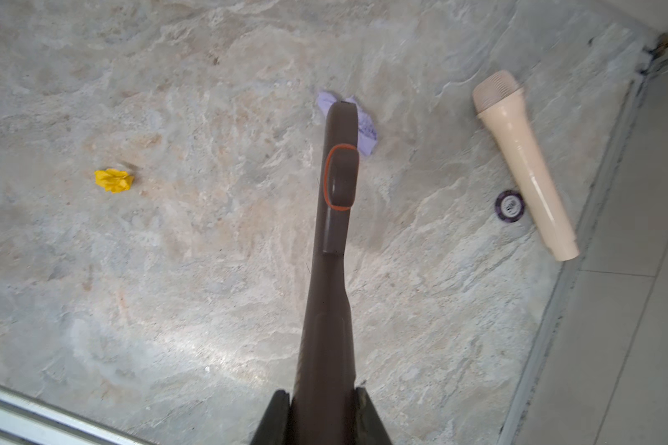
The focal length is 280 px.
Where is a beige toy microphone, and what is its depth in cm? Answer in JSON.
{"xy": [498, 98], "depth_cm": 32.7}
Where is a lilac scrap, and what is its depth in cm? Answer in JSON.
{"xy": [367, 135], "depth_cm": 34.5}
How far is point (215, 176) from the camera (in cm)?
34.6
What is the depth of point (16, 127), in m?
0.330
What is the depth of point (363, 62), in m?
0.359
